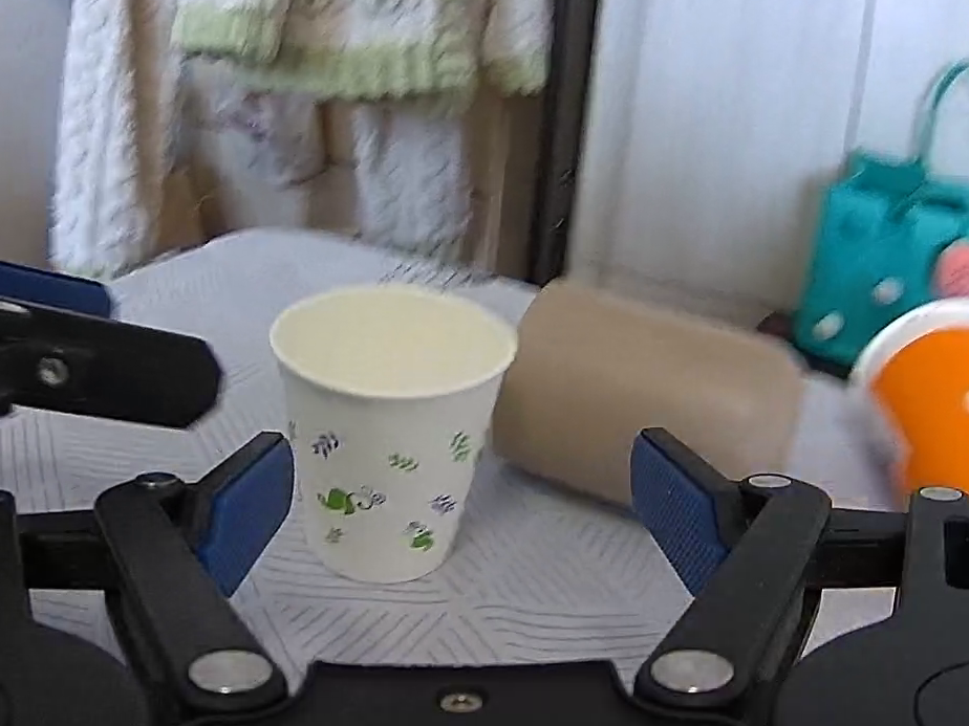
Does the width of the leaf-printed paper cup seen at (364,402) exceed 0.04 meters?
yes

Is the leaf-printed paper cup seen at (364,402) farther from the camera than the teal bag, or is it the other way around? Answer in a sentence.
I'd go with the teal bag.

Give me a length estimate for the leaf-printed paper cup seen at (364,402). Measure in m. No need to be exact. Answer in a sentence.
It comes to about 0.09 meters.

From this vantage point, how far off is the orange cup seen at (947,379) in m? No need to be exact. Answer in a sentence.
It's about 0.27 meters away.

